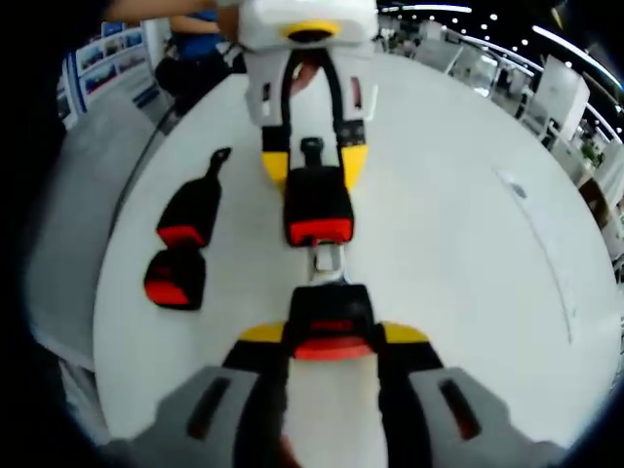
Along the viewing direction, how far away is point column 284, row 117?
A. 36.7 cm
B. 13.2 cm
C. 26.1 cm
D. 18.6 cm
B. 13.2 cm
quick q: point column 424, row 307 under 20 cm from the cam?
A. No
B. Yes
B. Yes
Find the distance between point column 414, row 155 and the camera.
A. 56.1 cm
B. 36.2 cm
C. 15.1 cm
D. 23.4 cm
D. 23.4 cm
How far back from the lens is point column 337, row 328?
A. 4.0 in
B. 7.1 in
A. 4.0 in
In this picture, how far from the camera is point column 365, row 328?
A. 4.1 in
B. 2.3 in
A. 4.1 in
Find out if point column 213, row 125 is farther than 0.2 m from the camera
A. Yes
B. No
A. Yes
